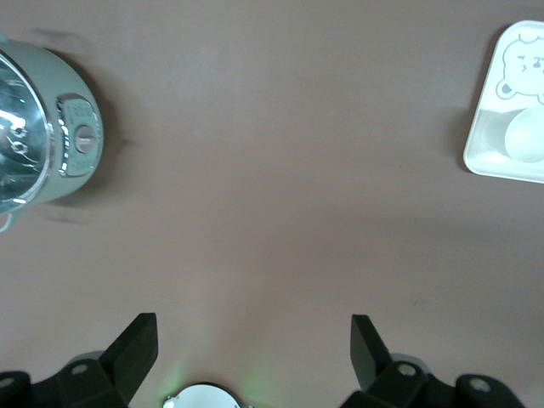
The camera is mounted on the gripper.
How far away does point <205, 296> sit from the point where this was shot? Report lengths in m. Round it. 0.64
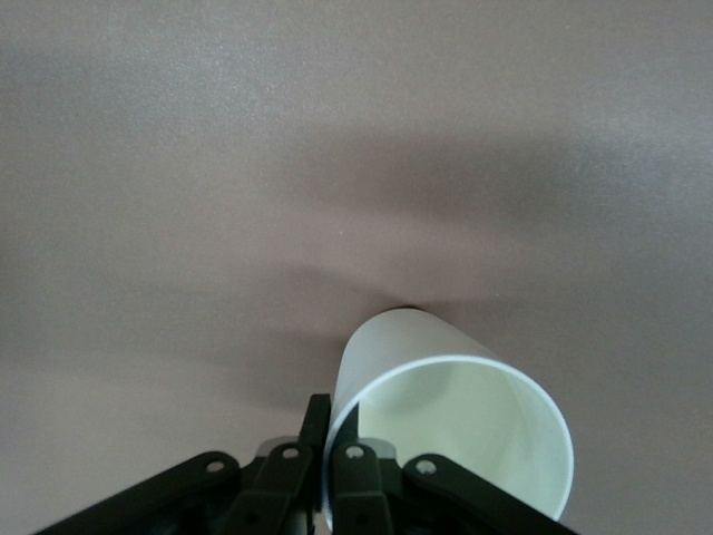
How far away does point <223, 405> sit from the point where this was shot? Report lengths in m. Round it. 0.22
